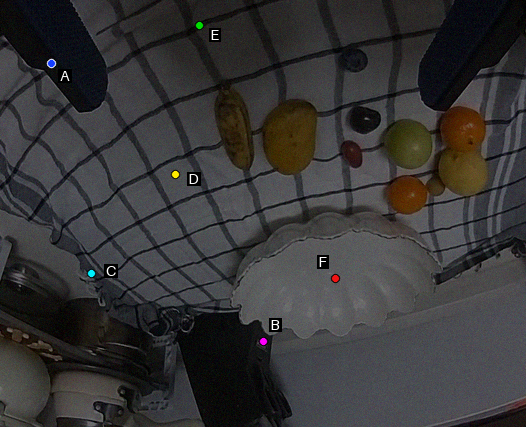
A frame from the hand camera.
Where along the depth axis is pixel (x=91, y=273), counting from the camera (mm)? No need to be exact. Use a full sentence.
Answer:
Judging by eye, pixel (x=91, y=273) is 531 mm from the camera.
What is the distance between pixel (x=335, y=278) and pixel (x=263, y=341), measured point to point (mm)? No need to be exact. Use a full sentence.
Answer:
The direct distance between pixel (x=335, y=278) and pixel (x=263, y=341) works out to 177 mm.
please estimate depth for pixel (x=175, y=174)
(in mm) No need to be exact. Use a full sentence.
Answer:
Looking through the camera, pixel (x=175, y=174) is about 402 mm away.
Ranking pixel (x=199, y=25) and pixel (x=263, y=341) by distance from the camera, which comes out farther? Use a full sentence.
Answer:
Comparing how far pixel (x=199, y=25) and pixel (x=263, y=341) are from the camera, the farther is pixel (x=263, y=341).
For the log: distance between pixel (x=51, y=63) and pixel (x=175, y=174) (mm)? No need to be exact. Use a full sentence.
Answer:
Taking depth into account, pixel (x=51, y=63) and pixel (x=175, y=174) are 329 mm apart.
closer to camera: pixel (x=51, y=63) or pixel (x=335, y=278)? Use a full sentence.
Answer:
Comparing pixel (x=51, y=63) and pixel (x=335, y=278), the smaller distance from the camera belongs to pixel (x=51, y=63).
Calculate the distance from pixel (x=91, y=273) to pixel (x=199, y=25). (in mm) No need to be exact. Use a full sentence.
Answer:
A string stretched from pixel (x=91, y=273) to pixel (x=199, y=25) would measure 411 mm.
